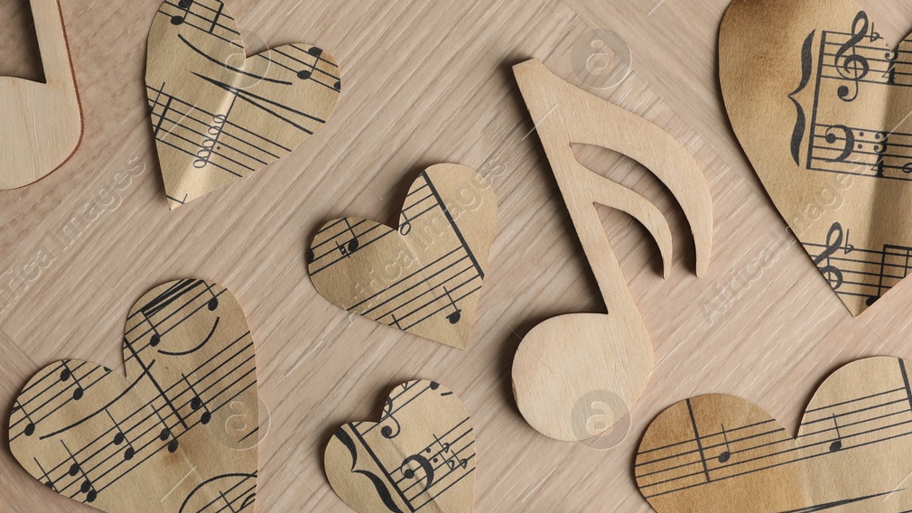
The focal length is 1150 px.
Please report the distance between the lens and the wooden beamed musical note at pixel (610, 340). 27.5 cm.
